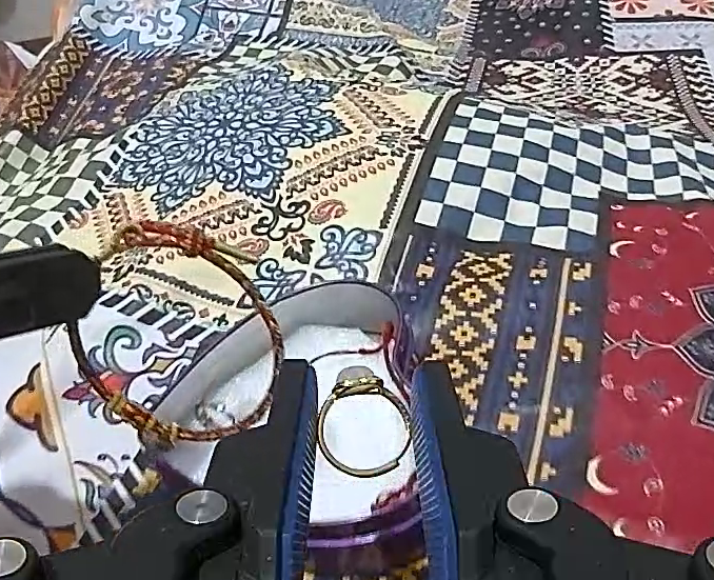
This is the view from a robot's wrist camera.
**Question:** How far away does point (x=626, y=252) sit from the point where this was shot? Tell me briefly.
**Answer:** Around 10.4 inches.

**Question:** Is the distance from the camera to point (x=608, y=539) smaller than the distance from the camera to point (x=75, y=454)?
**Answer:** yep

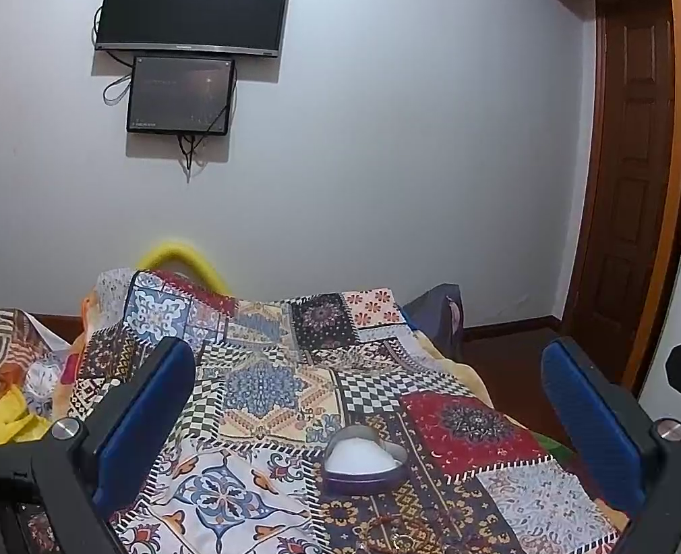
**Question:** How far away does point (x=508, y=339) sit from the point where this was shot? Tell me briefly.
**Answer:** Around 85.8 inches.

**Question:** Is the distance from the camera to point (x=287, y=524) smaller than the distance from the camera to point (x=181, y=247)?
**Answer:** yep

